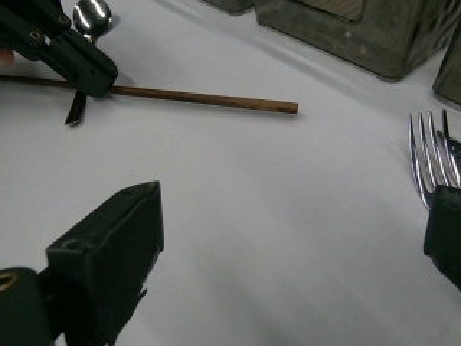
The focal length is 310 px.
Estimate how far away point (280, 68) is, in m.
0.236
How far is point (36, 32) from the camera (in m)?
0.195
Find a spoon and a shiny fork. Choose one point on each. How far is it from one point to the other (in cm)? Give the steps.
Spoon: pixel (87, 22), depth ≈ 29.8 cm
Shiny fork: pixel (432, 160), depth ≈ 16.6 cm
Difference across the image ≈ 29.3 cm
Depth difference = 29.8 - 16.6 = 13.2 cm
Distance = √(difference across the image² + depth difference²) = √(29.3² + 13.2²) = 32.1 cm
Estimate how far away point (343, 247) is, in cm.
14.2
